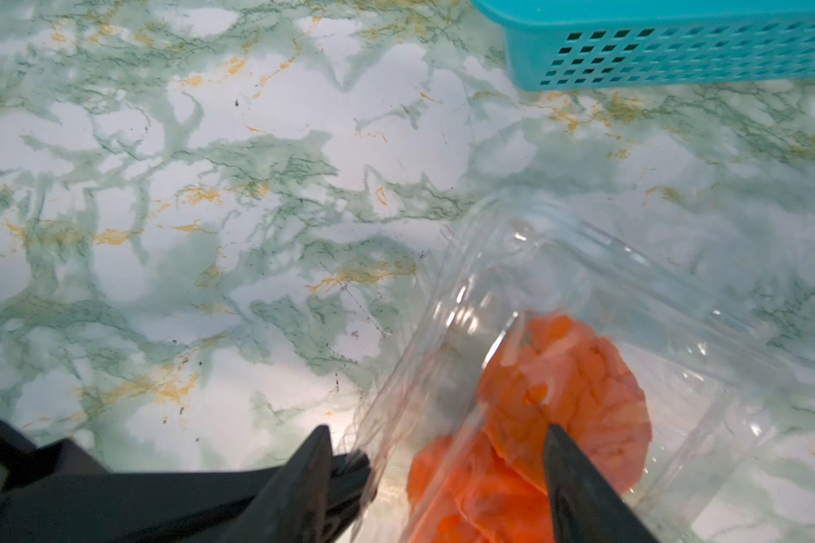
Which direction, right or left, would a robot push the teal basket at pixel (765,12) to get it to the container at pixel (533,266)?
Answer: left
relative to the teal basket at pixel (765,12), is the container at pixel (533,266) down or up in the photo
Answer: down
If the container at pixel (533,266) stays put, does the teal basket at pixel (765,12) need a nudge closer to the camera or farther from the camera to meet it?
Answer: farther
